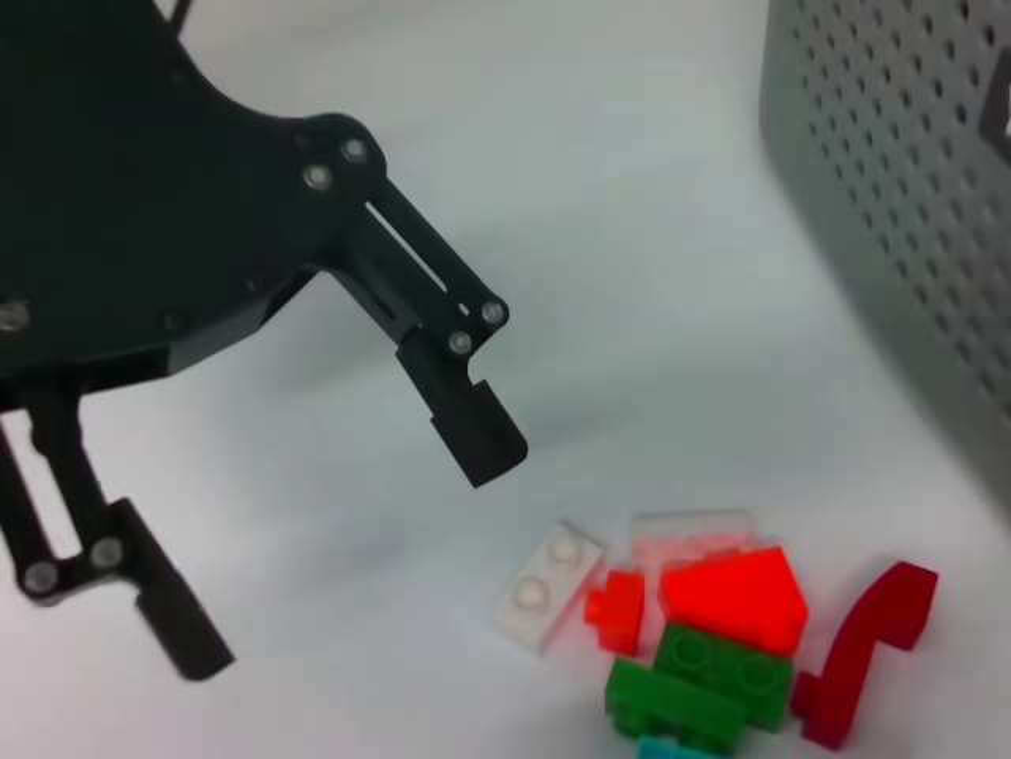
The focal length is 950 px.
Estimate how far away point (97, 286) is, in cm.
15.1
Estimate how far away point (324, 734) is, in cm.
23.6
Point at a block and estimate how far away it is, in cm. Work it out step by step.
Pixel: (553, 581)
Edges: (511, 637), (584, 536)
Size in pixels = √((584 - 511)² + (637 - 536)²) = 125 px
Physical size ≈ 3.3 cm
Distance = focal length × physical size / size in pixels = 950 × 3.3 / 125 = 25.1 cm
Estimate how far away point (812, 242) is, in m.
0.318
